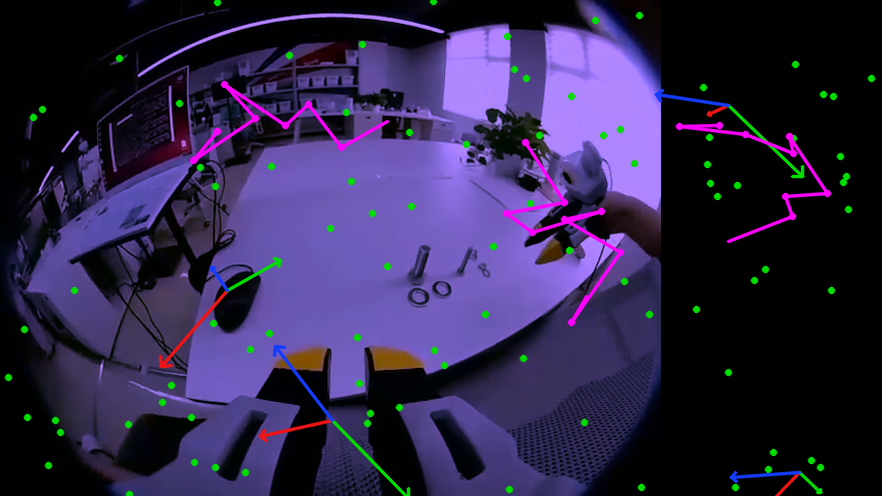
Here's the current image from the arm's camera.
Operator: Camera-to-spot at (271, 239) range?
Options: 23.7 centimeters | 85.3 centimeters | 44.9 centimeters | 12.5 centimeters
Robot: 44.9 centimeters
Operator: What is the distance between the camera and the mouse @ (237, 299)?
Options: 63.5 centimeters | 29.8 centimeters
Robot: 29.8 centimeters
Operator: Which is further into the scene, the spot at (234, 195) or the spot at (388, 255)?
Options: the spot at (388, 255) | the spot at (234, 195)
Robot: the spot at (234, 195)
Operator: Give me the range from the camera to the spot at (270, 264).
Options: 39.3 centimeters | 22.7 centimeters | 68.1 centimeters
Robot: 39.3 centimeters
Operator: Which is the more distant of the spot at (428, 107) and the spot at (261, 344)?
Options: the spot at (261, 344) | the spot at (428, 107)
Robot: the spot at (428, 107)
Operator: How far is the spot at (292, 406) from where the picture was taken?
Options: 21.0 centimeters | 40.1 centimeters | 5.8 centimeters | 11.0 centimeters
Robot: 5.8 centimeters
